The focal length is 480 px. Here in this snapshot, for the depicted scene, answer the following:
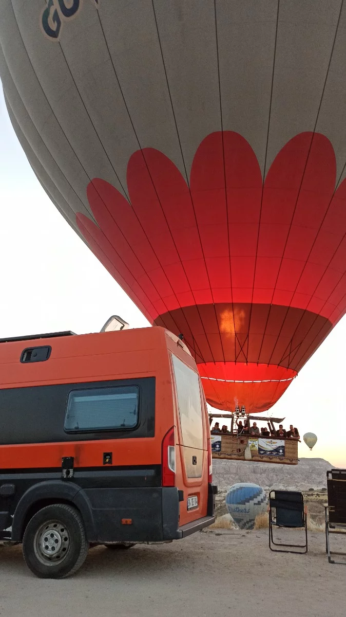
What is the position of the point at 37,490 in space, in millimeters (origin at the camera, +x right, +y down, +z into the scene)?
(-1392, 1867, 4938)

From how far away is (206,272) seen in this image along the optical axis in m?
13.7

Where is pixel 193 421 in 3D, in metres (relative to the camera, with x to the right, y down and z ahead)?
(0.24, 1.32, 5.61)

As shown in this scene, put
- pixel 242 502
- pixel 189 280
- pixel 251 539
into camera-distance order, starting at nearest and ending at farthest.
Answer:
pixel 251 539
pixel 242 502
pixel 189 280

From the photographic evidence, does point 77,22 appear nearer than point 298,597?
No

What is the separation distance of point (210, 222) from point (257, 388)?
5645mm

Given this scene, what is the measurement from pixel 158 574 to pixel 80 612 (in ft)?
5.04

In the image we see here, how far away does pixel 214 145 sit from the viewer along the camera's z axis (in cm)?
1187

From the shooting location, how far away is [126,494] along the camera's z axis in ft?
15.3

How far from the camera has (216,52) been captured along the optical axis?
10.9 metres

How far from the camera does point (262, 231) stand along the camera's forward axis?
1282 centimetres

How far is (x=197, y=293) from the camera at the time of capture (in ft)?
46.3

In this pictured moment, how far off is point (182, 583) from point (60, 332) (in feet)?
9.60

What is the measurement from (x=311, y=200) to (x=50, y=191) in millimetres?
9550

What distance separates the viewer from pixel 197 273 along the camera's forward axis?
1379 centimetres

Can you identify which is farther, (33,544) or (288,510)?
(288,510)

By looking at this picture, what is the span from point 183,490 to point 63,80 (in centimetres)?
1146

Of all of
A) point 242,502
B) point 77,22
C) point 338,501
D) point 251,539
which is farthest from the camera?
point 77,22

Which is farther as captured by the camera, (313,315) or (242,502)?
(313,315)

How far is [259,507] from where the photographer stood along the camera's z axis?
9.90 m

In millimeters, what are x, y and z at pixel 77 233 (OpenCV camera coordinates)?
(-3535, -2792, 17812)

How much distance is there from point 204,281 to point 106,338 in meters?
8.78

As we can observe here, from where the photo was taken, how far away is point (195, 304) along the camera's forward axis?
14.2 metres
